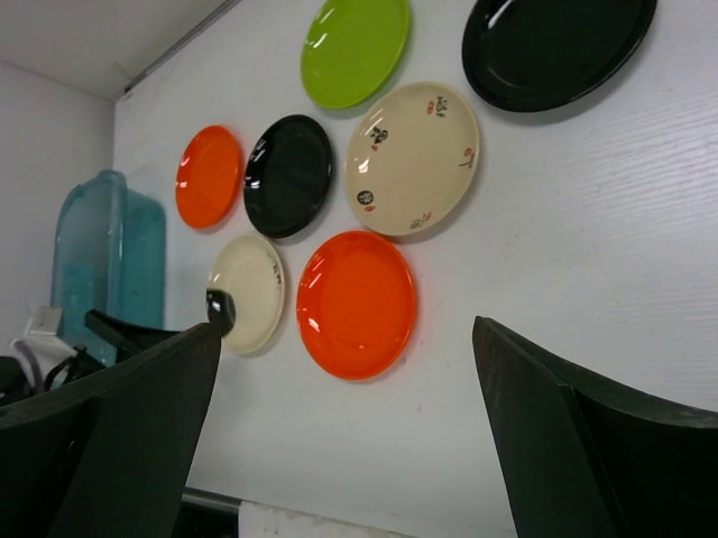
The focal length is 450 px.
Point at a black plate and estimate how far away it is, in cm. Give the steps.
Location: (536, 55)
Endpoints: (462, 56), (629, 56)
Size in the image = 629 - 462 = 167 px
True size: about 13.7 cm
Distance = focal length * true size / size in the image = 450 * 13.7 / 167 = 36.9 cm
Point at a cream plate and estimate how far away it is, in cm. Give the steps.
Location: (412, 156)
Endpoints: (367, 226), (457, 91)
Size in the image = sqrt((457 - 367)^2 + (226 - 91)^2) = 162 px
True size: about 15.2 cm
Distance = focal length * true size / size in the image = 450 * 15.2 / 162 = 42.2 cm
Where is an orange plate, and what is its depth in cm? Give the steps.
Location: (357, 294)
Endpoints: (356, 231), (356, 379)
Size in the image = 379 - 231 = 148 px
True size: about 15.0 cm
Distance = focal length * true size / size in the image = 450 * 15.0 / 148 = 45.6 cm
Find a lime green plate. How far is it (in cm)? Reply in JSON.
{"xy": [357, 38], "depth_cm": 49.2}
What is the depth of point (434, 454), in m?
0.394
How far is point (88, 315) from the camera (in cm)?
44.1
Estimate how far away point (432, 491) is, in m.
0.391
